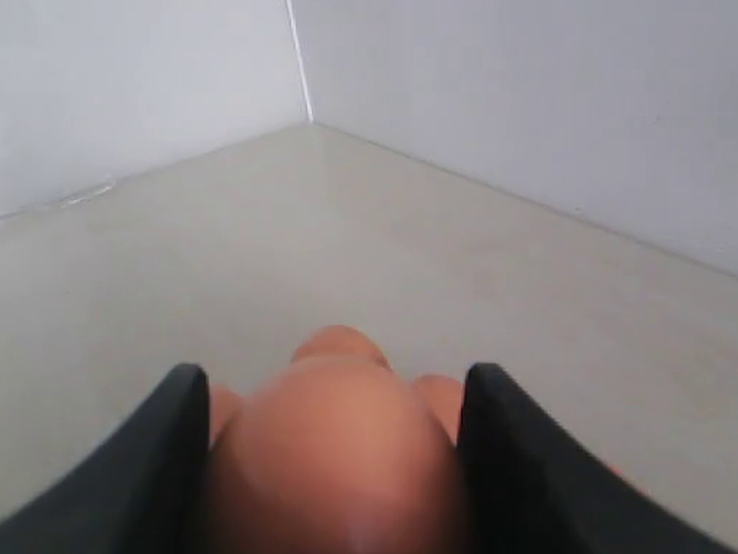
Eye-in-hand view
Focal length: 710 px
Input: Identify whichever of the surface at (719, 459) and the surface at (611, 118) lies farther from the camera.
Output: The surface at (611, 118).
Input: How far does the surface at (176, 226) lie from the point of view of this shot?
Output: Approximately 57.8 cm.
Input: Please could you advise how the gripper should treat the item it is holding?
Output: It would be best to grip it lightly and move it slowly, as it looks like an egg and could crack.
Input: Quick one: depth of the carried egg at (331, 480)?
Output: Approximately 8.7 cm.
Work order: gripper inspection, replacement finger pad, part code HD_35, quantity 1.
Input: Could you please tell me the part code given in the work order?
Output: The part code in the work order is HD_35.
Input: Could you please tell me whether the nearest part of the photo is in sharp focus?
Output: No, the things nearest the camera look soft and blurry.
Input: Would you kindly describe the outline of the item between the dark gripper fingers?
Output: It has a smooth, rounded outline, much like an egg.
